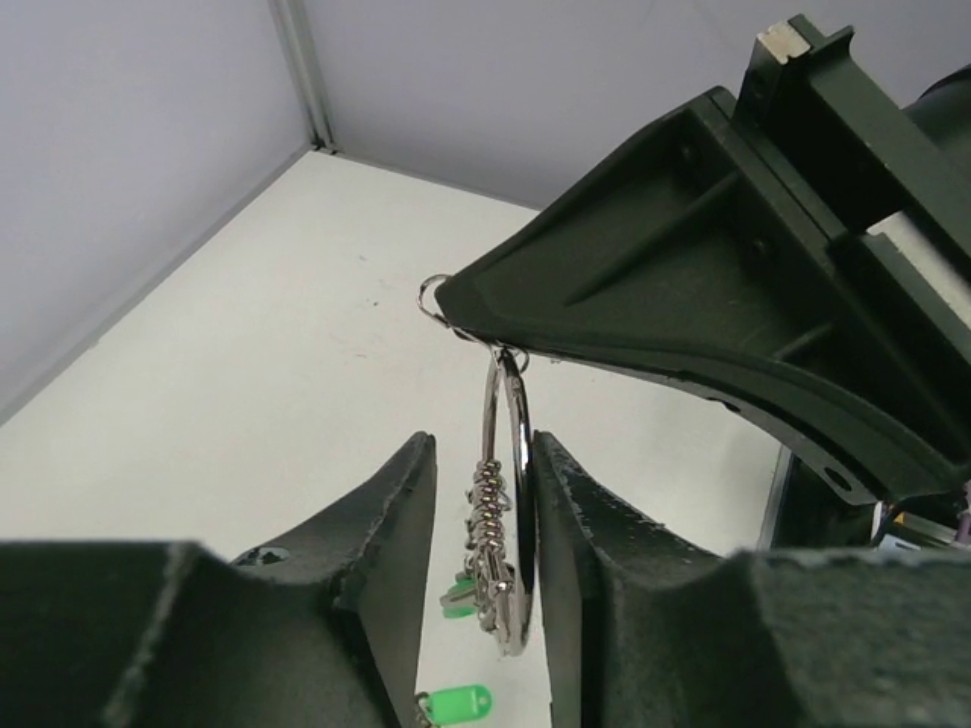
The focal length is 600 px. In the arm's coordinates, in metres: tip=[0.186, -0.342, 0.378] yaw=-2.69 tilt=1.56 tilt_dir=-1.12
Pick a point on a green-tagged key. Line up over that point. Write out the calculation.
Green-tagged key: pixel (466, 704)
Spot straight below the gripper: (507, 706)
Error right in the image ≈ -0.030 m
Error up in the image ≈ 0.001 m
Image right, in the arm's axes = (cos(yaw), sin(yaw)) = (cos(-2.69), sin(-2.69)) = (-0.900, -0.436)
Image up, in the arm's axes = (-sin(yaw), cos(yaw)) = (0.436, -0.900)
Move = error right × image right + error up × image up = -0.030 × (-0.900, -0.436) + 0.001 × (0.436, -0.900) = (0.027, 0.012) m
Target = tip + move = (0.186, -0.342) + (0.027, 0.012) = (0.213, -0.330) m
Distance to move = √(0.027² + 0.012²) = 0.030 m
Already lined up (within 0.02 m)? 0.030 ≥ 0.02, so no
